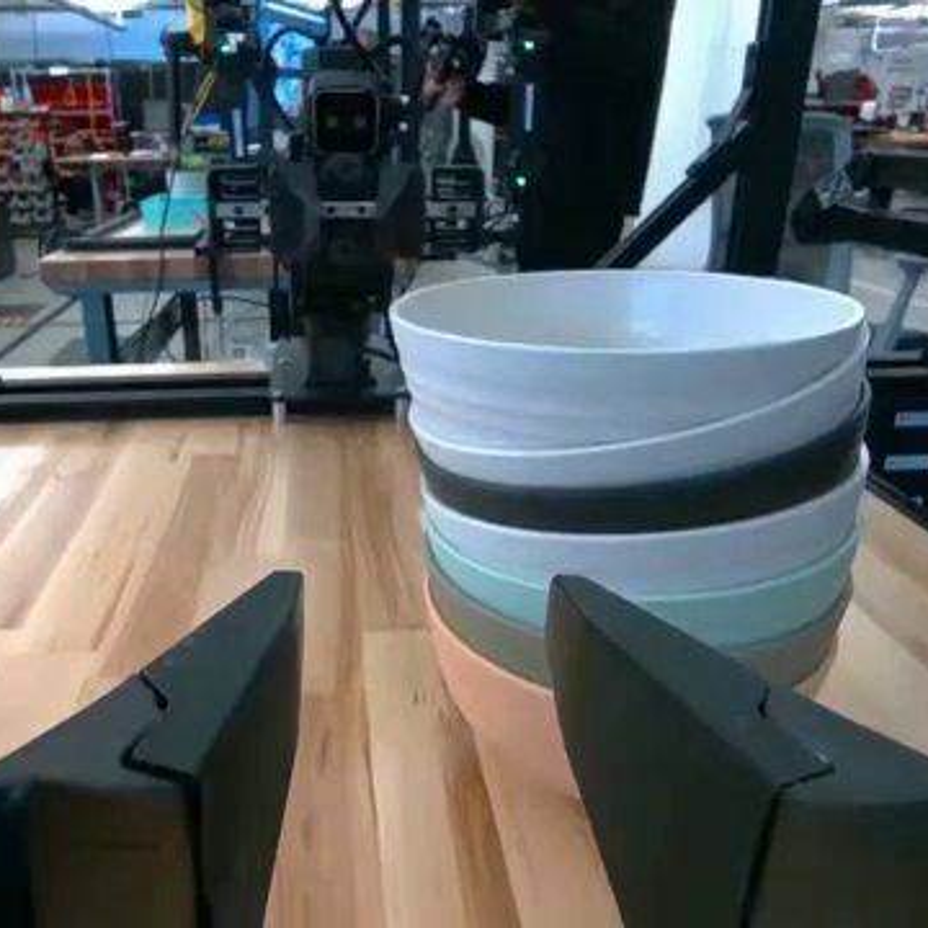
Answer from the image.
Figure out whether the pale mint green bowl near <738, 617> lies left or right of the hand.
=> right
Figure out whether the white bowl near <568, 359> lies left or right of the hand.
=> right
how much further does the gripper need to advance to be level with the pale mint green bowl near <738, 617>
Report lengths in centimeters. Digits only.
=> 11.8
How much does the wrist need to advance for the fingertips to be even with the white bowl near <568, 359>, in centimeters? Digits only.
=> 12.1
